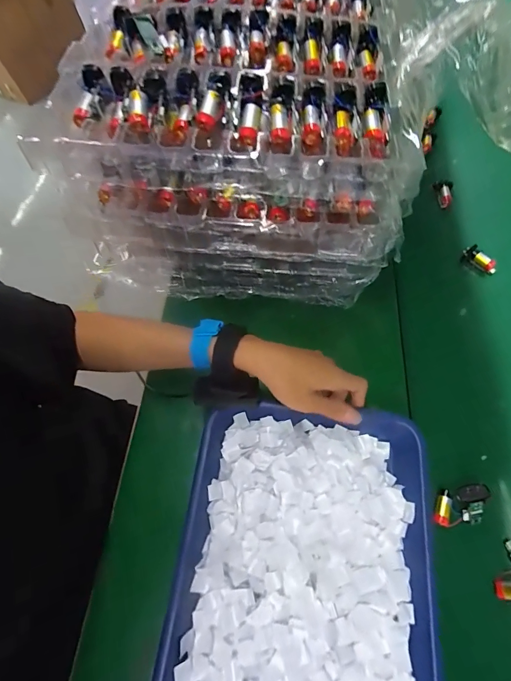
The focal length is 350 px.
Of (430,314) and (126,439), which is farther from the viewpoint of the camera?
(430,314)

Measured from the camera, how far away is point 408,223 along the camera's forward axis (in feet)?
2.186

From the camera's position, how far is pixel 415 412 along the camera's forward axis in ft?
2.356

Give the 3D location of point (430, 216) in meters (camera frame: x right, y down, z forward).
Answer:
(0.341, -0.241, 0.646)

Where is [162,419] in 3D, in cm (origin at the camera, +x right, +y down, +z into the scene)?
(-13.4, 11.4, 54.1)

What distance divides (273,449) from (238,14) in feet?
1.497

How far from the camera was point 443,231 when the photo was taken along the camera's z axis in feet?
2.140

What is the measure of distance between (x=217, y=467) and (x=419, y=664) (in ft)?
0.857

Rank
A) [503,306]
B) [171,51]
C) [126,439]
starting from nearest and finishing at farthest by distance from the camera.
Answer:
1. [171,51]
2. [126,439]
3. [503,306]

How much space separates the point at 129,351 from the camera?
0.397 metres

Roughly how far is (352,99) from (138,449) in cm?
50.8

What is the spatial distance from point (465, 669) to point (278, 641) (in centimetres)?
36.5

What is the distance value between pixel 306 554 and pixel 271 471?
0.087 metres

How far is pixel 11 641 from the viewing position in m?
0.360

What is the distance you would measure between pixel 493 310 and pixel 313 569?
0.592 m

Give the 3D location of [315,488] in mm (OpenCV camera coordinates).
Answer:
(69, 163, 396)

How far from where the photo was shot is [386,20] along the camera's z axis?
35.2cm

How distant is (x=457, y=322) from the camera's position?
0.692m

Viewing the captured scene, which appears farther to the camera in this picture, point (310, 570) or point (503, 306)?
point (503, 306)

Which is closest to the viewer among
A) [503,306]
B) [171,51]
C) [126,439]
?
[171,51]

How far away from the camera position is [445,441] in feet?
2.272

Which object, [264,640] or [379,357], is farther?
[379,357]

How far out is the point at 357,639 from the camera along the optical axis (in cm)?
34.1
